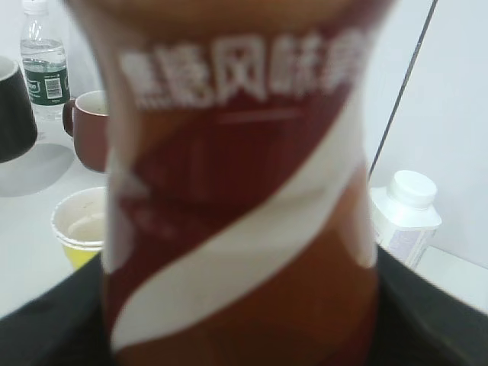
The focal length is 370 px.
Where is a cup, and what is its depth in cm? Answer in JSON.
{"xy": [85, 113], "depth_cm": 43.2}
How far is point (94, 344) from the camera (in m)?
0.075
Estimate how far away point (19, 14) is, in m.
0.628
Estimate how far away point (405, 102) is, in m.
0.436
